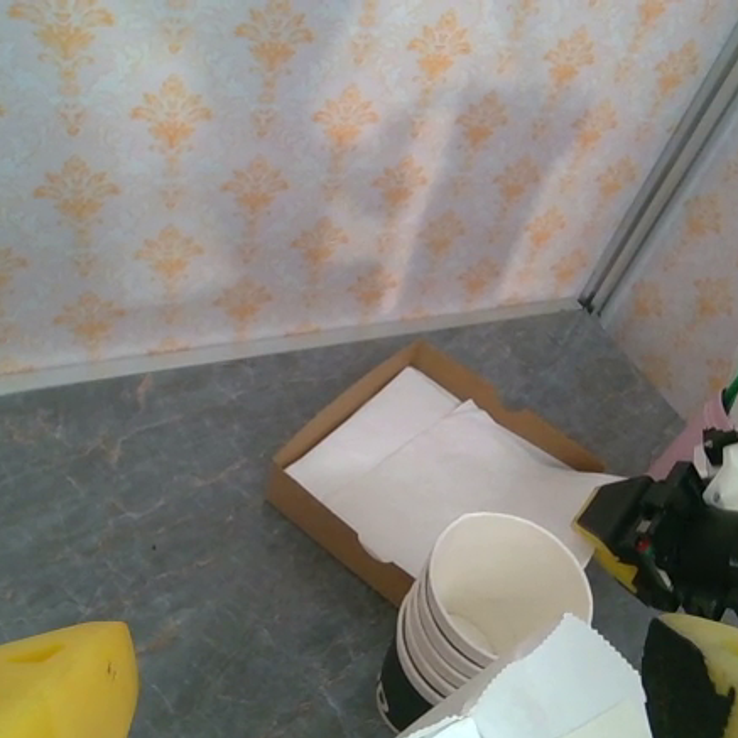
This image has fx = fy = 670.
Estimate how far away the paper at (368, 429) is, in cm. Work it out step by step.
Actual size ≈ 4.8 cm
Opposite edges: (355, 414), (389, 454)
Size in pixels = √((389 − 355)² + (454 − 414)²) = 52 px
Depth = focal length × actual size ÷ size in pixels = 670 × 4.8 ÷ 52 = 61.8 cm
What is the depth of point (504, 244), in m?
0.760
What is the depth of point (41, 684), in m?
0.073
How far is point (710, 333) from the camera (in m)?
0.778
